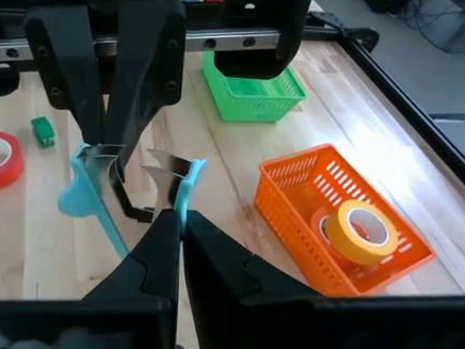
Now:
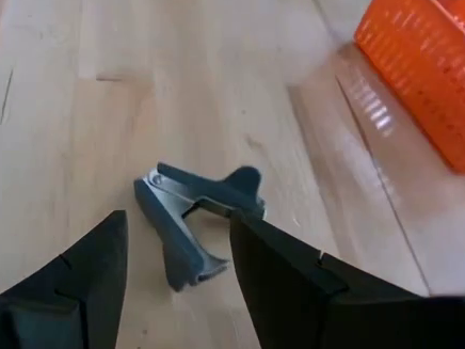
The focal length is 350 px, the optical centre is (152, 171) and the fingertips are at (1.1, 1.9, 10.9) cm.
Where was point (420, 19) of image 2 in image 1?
[283, 206]
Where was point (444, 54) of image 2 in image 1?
[298, 229]
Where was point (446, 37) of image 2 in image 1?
[296, 220]
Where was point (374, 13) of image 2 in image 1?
[260, 195]
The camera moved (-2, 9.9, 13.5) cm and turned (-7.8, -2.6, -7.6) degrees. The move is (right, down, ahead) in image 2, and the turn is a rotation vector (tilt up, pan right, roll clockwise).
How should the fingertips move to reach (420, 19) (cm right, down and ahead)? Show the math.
In image 1: (283, 206)
Lens distortion: small
Corrected for the turn = (283, 206) rotated by (7.8, 2.6, 7.6) degrees = (298, 177)
Disparity in y = 177 - 19 = 158 px
Pixels from centre = 177 - 171 = 6 px
Depth = (focal length * move down - pixels from centre * move ahead) / disparity = (350 * 9.9 - 6 * 13.5) / 158 = (3465 - 81) / 158 = 3384 / 158 = 21.4 cm
Right of the camera ≈ 16.7 cm
Down from the camera ≈ -9.4 cm
From the fingertips = (right, down, depth) - fingertips = (16.7, -9.4, 21.4) - (1.1, 1.9, 10.9) = (15.6, -11.3, 10.5) cm
Between the fingers? no
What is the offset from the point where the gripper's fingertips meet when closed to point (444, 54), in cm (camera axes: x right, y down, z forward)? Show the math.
In image 1: (298, 229)
Lens distortion: small
Corrected for the turn = (298, 229) rotated by (7.8, 2.6, 7.6) degrees = (308, 201)
Disparity in y = 201 - 54 = 147 px
Pixels from centre = 201 - 171 = 30 px
Depth = (focal length * move down - pixels from centre * move ahead) / disparity = (350 * 9.9 - 30 * 13.5) / 147 = (3465 - 405) / 147 = 3060 / 147 = 20.8 cm
Right of the camera ≈ 17.6 cm
Down from the camera ≈ -7.0 cm
From the fingertips = (right, down, depth) - fingertips = (17.6, -7.0, 20.8) - (1.1, 1.9, 10.9) = (16.5, -8.9, 9.9) cm
Between the fingers? no
